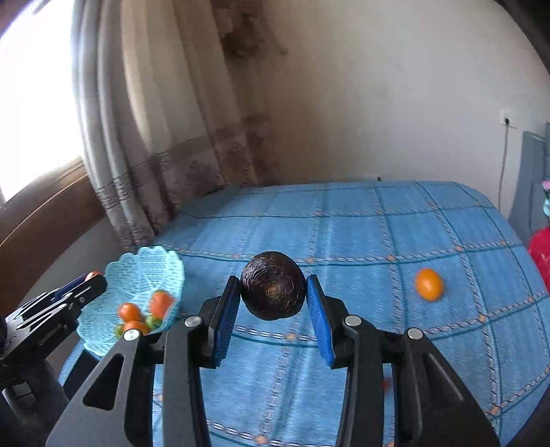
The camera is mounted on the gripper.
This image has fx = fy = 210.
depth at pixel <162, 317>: 231 millimetres
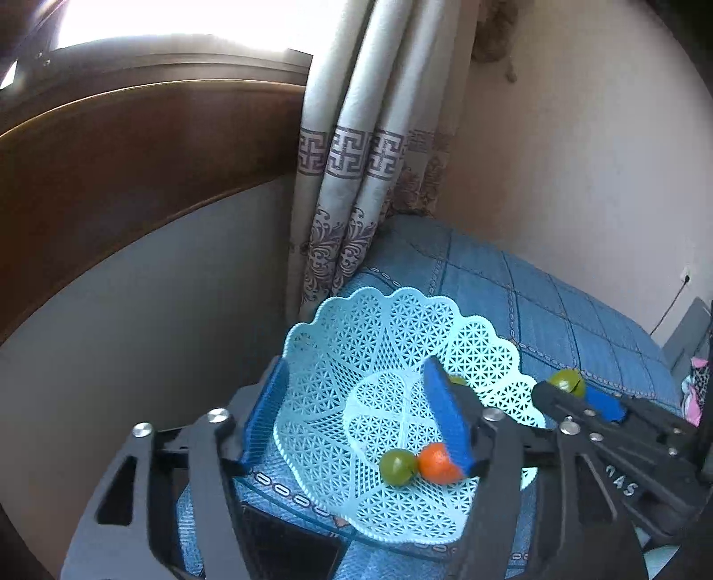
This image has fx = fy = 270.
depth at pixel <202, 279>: 241 millimetres
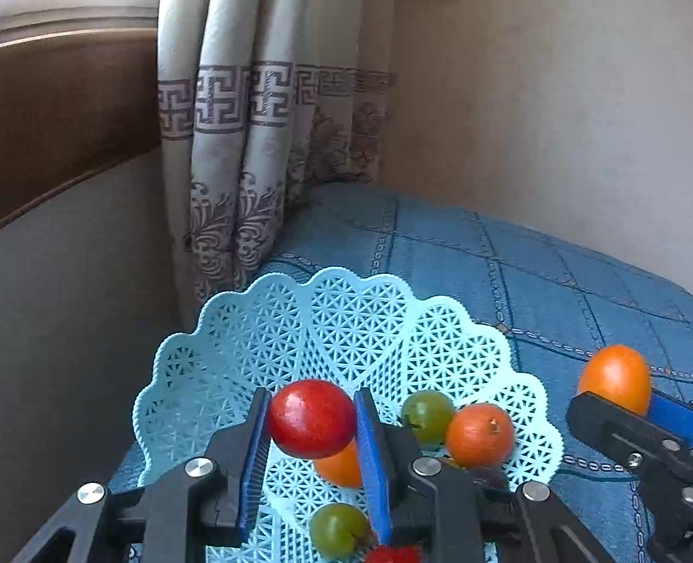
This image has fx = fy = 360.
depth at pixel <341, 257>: 348 millimetres
